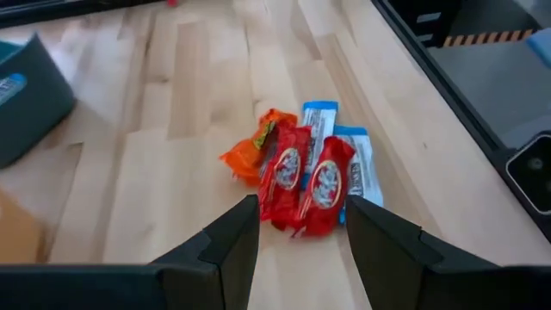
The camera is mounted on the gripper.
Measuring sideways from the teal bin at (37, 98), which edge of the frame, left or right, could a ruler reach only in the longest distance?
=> right
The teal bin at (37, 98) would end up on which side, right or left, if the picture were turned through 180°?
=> right
